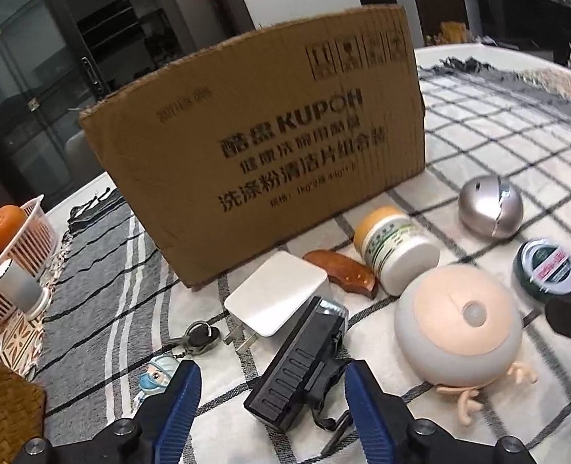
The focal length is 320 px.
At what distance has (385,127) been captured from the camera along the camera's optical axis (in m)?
0.22

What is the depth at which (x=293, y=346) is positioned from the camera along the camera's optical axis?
0.473 ft

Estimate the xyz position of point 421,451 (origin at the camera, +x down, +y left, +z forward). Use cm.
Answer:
(5.4, -3.6, 6.0)

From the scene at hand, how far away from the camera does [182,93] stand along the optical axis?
0.16 metres

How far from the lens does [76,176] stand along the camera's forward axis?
1.983 feet

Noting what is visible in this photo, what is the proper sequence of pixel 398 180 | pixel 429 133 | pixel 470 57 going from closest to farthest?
pixel 398 180 → pixel 429 133 → pixel 470 57

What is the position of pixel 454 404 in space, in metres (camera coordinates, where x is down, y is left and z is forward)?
(0.080, -0.084, 0.121)

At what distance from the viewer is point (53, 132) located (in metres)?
1.21

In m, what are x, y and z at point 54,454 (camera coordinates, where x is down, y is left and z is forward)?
(0.057, 0.063, 0.052)

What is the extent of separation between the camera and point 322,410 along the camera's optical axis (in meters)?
0.14

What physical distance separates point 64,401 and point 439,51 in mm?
988

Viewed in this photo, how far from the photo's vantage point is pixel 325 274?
0.18m

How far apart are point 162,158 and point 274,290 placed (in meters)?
0.10

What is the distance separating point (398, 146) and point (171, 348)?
0.23 metres

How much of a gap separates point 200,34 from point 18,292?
1.55 meters

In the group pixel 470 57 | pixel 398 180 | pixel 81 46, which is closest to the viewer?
pixel 398 180

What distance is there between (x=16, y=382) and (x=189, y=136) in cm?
23.5

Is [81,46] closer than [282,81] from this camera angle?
No

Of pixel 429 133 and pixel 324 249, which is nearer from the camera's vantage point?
pixel 324 249

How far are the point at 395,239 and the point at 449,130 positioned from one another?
0.24m

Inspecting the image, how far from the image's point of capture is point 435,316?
0.13m

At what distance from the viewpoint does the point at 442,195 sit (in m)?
0.24

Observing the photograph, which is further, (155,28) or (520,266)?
(155,28)
